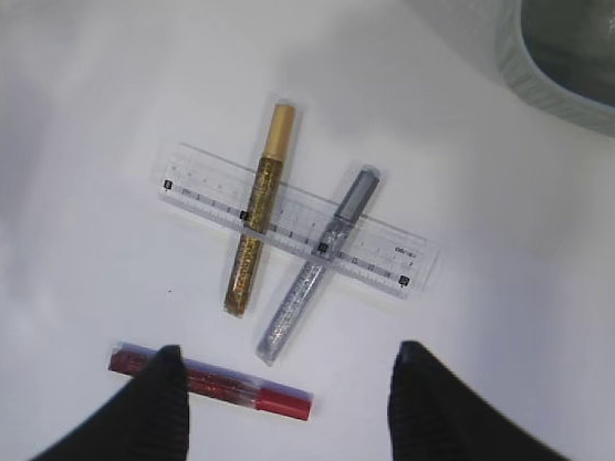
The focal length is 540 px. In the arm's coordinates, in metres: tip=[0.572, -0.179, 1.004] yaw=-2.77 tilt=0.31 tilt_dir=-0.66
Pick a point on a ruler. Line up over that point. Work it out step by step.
Ruler: at (294, 219)
Going straight down, the gripper lands at: (335, 233)
Gap right in the picture ~ -0.026 m
Gap up in the picture ~ 0.008 m
Picture right, in the arm's axes = (cos(yaw), sin(yaw)) = (cos(-2.77), sin(-2.77)) = (-0.932, -0.363)
Picture up, in the arm's axes = (-sin(yaw), cos(yaw)) = (0.363, -0.932)
Move = gap right * picture right + gap up * picture up = -0.026 * (-0.932, -0.363) + 0.008 * (0.363, -0.932) = (0.027, 0.002) m
Target = tip + move = (0.572, -0.179) + (0.027, 0.002) = (0.599, -0.177) m
Distance to move = sqrt(0.027**2 + 0.002**2) = 0.027 m
Lined up before the move (within 0.02 m)? 0.027 >= 0.02, so no
